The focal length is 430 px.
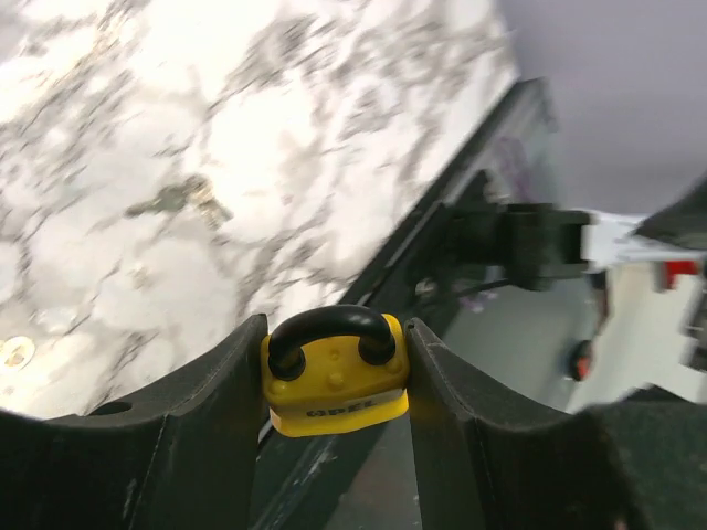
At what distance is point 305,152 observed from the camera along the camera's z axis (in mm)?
369

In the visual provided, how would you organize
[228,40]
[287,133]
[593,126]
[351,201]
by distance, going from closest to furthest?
[228,40] → [287,133] → [351,201] → [593,126]

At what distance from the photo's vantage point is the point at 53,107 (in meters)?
0.244

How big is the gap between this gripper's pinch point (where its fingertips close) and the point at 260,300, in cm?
21.6

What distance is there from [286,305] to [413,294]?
169 millimetres

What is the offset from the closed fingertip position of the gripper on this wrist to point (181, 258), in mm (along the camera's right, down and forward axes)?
(-117, -27, 155)

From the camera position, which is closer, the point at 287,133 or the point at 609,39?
the point at 287,133

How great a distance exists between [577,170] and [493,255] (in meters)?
0.359

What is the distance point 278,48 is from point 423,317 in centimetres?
31.6

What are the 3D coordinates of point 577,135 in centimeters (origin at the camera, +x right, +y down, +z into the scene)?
(34.6, -21.2, 67.2)

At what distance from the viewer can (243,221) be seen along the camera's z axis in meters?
0.335

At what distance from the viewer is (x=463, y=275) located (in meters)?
0.545

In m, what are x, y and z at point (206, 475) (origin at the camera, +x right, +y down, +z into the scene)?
(-0.028, 0.039, 0.081)

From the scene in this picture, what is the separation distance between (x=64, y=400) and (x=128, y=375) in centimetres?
3.7

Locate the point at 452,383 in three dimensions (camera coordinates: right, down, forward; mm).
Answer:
(19, 23, 86)

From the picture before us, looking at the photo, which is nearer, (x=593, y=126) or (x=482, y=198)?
(x=482, y=198)

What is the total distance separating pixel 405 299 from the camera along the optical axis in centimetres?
48.0

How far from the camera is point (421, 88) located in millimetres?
466

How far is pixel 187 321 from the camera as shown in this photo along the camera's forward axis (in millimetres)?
311

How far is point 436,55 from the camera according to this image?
1.569 feet

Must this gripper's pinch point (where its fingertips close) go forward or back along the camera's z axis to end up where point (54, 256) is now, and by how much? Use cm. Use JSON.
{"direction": "forward", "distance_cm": 10.2}

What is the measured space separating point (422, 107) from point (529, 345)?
1.451 feet

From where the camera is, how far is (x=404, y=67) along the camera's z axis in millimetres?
444

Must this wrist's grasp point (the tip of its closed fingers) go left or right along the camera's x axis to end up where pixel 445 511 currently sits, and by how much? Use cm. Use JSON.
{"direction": "right", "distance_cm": 2.2}

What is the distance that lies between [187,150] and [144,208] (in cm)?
5.0

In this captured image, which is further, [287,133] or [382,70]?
[382,70]

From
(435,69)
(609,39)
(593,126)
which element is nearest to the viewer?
(435,69)
